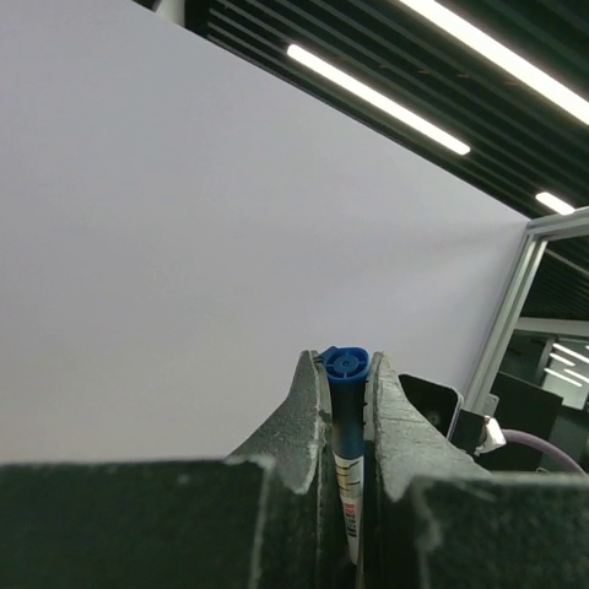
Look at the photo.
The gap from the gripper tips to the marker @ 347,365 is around 2cm.
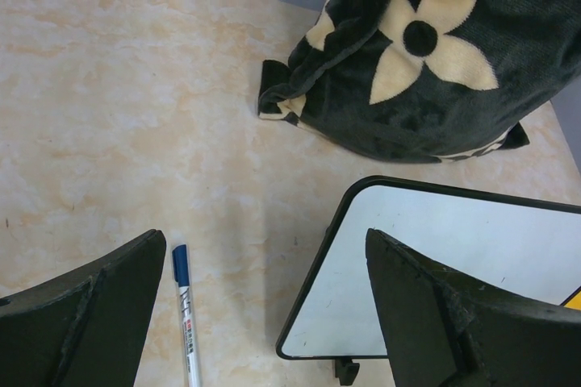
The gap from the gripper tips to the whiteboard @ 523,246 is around 28cm.
